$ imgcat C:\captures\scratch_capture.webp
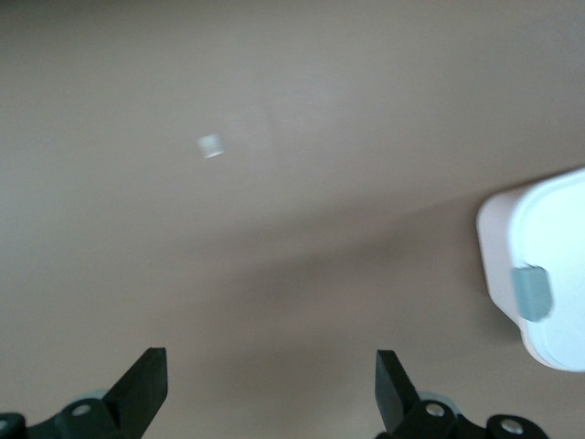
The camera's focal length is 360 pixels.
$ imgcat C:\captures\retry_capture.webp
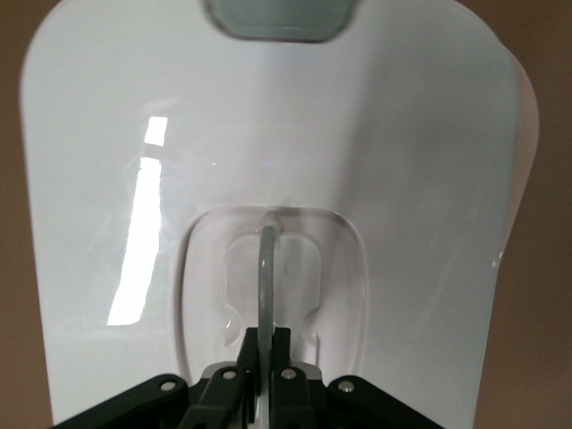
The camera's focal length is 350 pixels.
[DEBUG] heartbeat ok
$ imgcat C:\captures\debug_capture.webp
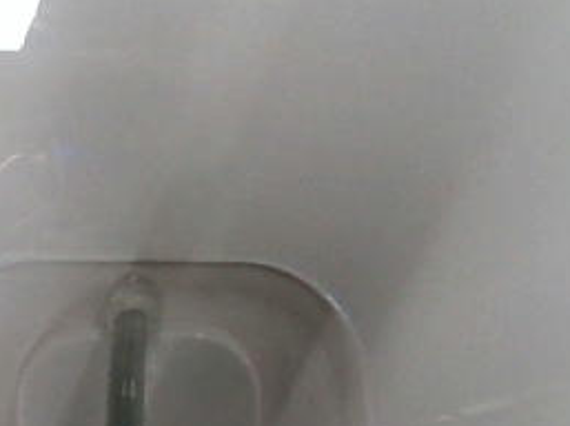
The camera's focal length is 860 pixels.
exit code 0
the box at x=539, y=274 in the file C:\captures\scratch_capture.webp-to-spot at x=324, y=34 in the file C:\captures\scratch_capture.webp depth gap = 8.3 centimetres
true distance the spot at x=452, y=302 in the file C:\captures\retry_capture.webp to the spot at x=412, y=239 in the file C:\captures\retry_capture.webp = 5.6 centimetres
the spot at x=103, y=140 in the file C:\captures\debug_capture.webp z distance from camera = 18.2 centimetres
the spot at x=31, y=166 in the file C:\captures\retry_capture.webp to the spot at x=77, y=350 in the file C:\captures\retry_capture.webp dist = 12.5 centimetres
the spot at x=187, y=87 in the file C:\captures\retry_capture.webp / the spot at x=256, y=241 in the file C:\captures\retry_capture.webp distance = 10.3 centimetres
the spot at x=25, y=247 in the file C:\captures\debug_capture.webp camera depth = 18.2 centimetres
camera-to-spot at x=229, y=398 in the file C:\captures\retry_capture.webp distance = 10.3 centimetres
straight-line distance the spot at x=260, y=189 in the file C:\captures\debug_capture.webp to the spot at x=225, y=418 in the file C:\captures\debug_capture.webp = 5.4 centimetres
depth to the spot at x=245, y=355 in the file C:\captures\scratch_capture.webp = 57.1 centimetres
